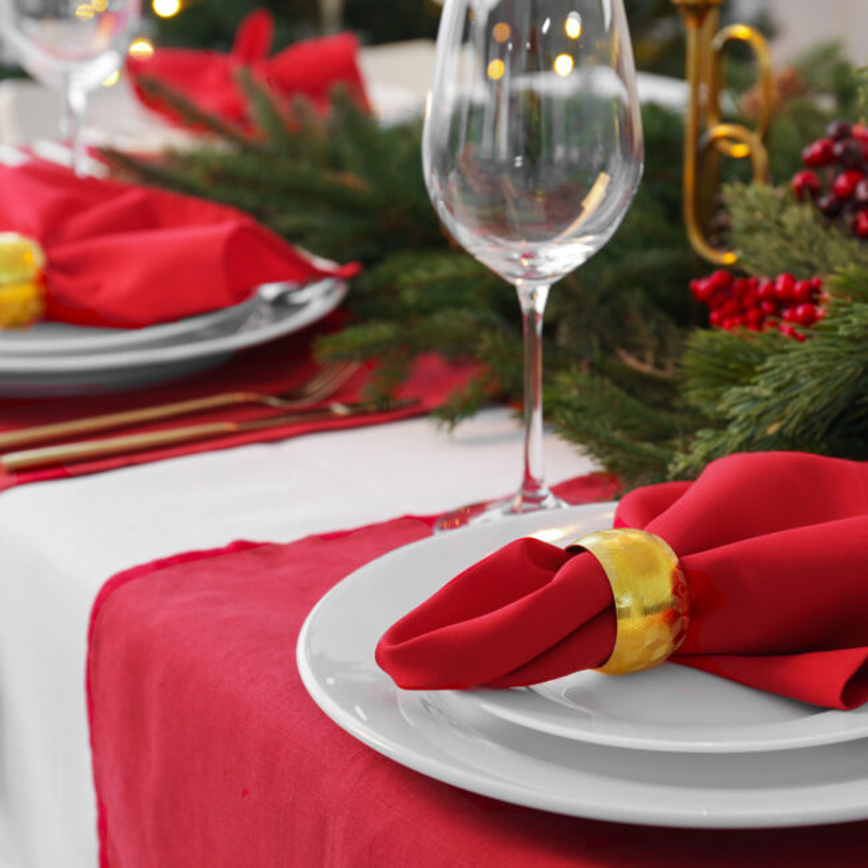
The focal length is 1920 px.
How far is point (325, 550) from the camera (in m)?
0.77
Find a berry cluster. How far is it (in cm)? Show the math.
Location: (760, 302)
Opposite edges: (693, 295), (823, 307)
Apparent size = sqrt((823 - 693)^2 + (307 - 295)^2) = 131 px
True size: about 5.6 cm
Distance = focal length * true size / apparent size = 1920 * 5.6 / 131 = 82.1 cm
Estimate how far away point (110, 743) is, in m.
0.73
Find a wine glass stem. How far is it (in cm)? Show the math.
Location: (532, 390)
Opposite edges: (532, 502), (534, 283)
Apparent size = sqrt((534 - 532)^2 + (502 - 283)^2) = 219 px
True size: about 8.6 cm
Distance = focal length * true size / apparent size = 1920 * 8.6 / 219 = 75.4 cm
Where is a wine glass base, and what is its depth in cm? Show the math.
Location: (498, 510)
Opposite edges: (434, 525), (560, 498)
Apparent size = sqrt((560 - 434)^2 + (525 - 498)^2) = 129 px
True size: about 5.2 cm
Distance = focal length * true size / apparent size = 1920 * 5.2 / 129 = 77.4 cm
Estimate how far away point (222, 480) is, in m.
0.85
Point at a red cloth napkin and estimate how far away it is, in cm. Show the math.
Location: (250, 52)
Opposite edges: (132, 79), (357, 63)
Apparent size = sqrt((357 - 132)^2 + (79 - 63)^2) = 226 px
True size: about 20.5 cm
Distance = focal length * true size / apparent size = 1920 * 20.5 / 226 = 174.2 cm
